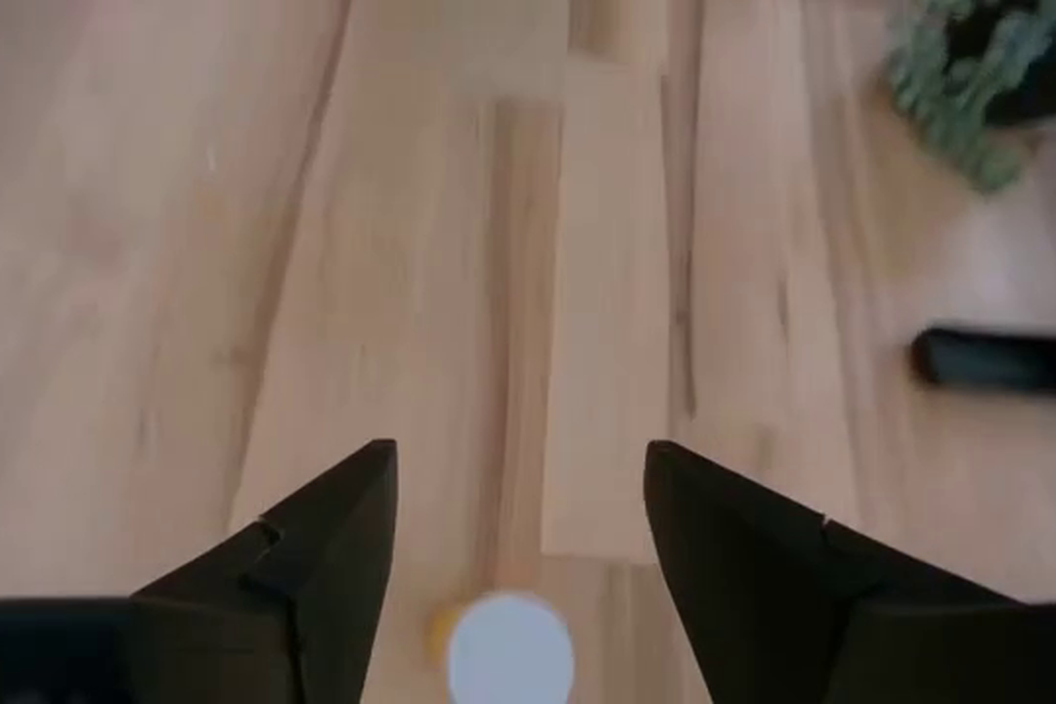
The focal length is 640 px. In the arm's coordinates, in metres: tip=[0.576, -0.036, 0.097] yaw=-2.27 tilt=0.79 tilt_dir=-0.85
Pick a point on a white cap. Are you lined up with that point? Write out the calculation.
White cap: at (509, 646)
Going straight down, the gripper lands at: (462, 538)
Gap right in the image ≈ 0.001 m
Gap up in the image ≈ -0.029 m
Image right, in the arm's axes = (cos(yaw), sin(yaw)) = (cos(-2.27), sin(-2.27)) = (-0.644, -0.765)
Image up, in the arm's axes = (-sin(yaw), cos(yaw)) = (0.765, -0.644)
Move = gap right × image right + gap up × image up = 0.001 × (-0.644, -0.765) + (-0.029) × (0.765, -0.644) = (-0.023, 0.018) m
New position = tip + move = (0.576, -0.036) + (-0.023, 0.018) = (0.553, -0.018) m
Length of the move = √((-0.023)² + 0.018²) = 0.029 m
Lined up (within 0.02 m)? 0.029 ≥ 0.02, so no
